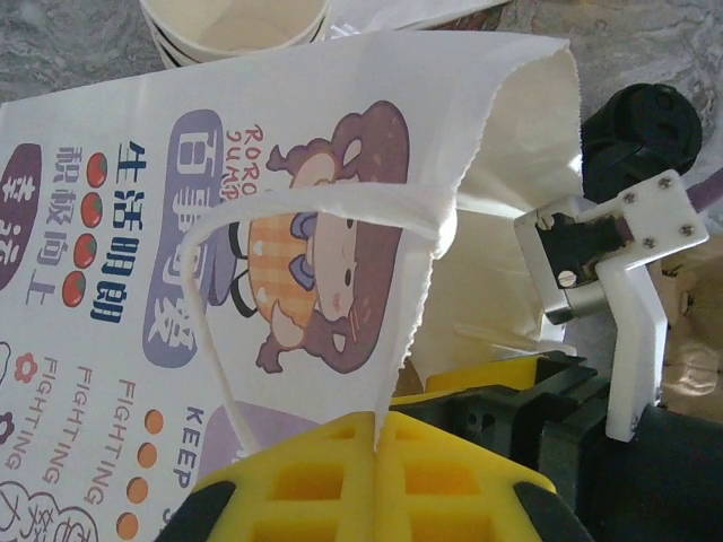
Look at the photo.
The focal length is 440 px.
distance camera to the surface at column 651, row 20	0.455 metres
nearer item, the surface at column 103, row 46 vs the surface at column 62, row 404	the surface at column 62, row 404
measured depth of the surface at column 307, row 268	0.114 metres
